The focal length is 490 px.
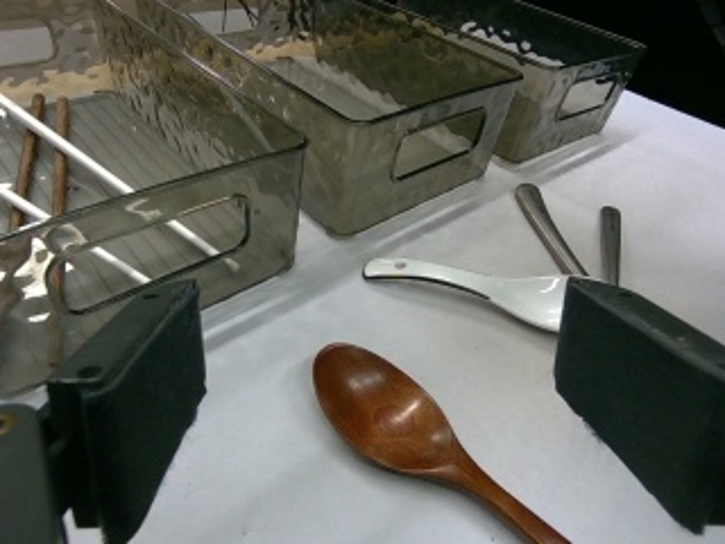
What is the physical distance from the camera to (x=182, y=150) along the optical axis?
32.7 cm

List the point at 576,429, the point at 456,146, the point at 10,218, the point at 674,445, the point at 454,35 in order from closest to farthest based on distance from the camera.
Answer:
the point at 674,445, the point at 576,429, the point at 10,218, the point at 456,146, the point at 454,35

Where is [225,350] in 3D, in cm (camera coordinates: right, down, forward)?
(-6.3, 3.6, 22.4)

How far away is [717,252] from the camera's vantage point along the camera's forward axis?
1.131 feet

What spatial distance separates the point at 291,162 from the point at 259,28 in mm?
308

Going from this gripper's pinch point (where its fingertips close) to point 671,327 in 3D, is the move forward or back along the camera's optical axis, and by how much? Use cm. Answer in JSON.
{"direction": "back", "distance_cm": 3.7}

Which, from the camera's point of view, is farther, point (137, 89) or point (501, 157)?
point (501, 157)

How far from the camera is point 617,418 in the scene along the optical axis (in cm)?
8.3

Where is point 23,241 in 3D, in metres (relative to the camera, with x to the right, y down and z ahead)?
(-0.112, -0.010, 0.156)

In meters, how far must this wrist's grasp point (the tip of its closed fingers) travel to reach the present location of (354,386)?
0.093

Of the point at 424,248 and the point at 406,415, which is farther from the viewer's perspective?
the point at 424,248

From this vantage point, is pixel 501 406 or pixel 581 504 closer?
pixel 581 504

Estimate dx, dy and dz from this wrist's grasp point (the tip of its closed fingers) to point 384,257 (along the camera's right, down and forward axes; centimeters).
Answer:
(0.8, -1.6, 17.7)

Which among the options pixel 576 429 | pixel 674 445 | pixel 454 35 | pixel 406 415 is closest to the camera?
pixel 674 445

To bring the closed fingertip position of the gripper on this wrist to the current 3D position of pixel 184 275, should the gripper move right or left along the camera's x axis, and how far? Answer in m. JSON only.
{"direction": "left", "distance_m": 0.084}

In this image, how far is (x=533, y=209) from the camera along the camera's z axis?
341 millimetres

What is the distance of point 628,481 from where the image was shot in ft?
0.677

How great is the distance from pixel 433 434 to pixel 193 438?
94 mm

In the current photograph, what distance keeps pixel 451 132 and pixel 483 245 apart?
8.9 centimetres

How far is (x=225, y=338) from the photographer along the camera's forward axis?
229 mm

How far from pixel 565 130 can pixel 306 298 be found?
0.908 feet

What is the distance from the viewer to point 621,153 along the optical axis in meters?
0.443

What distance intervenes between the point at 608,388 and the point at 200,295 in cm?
18.8

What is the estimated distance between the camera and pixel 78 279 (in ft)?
0.783

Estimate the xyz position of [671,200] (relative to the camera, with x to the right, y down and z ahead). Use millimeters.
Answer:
(240, -56, 391)

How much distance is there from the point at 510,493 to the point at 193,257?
0.190m

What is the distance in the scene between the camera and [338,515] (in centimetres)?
17.8
